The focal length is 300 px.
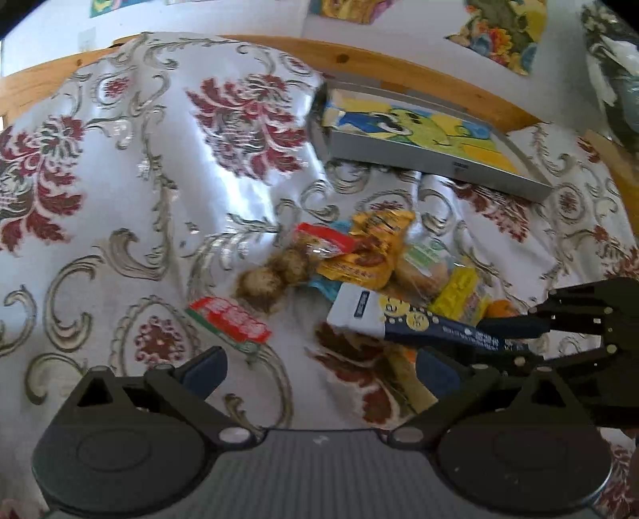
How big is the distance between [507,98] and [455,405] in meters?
0.756

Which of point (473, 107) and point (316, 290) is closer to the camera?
point (316, 290)

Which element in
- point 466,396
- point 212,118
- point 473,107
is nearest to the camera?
point 466,396

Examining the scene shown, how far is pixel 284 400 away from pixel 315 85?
0.440m

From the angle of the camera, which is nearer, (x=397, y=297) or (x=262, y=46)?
(x=397, y=297)

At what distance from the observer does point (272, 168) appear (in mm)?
314

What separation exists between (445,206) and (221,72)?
1.072 ft

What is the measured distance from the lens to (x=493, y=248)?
0.997ft

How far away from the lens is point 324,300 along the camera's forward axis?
0.772ft

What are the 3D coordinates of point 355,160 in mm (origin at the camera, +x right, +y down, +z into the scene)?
(41, -144, 342)

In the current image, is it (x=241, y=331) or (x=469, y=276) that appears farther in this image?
(x=469, y=276)

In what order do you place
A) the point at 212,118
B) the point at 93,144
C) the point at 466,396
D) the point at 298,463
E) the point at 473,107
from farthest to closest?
1. the point at 473,107
2. the point at 212,118
3. the point at 93,144
4. the point at 466,396
5. the point at 298,463

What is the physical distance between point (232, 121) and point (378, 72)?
337 mm

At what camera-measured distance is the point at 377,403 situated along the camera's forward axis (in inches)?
7.16

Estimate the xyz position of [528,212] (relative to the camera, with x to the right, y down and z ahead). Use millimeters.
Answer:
(302, -96, 350)

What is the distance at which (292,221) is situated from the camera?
0.285 m

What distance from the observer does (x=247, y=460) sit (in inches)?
2.00

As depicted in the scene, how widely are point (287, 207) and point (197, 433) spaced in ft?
0.861

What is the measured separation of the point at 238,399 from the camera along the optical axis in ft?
0.538

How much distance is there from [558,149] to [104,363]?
0.686 m

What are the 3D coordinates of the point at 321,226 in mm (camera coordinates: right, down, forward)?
(-1, -46, 268)

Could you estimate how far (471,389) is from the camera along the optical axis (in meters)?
0.077

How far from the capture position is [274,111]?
31.7 cm
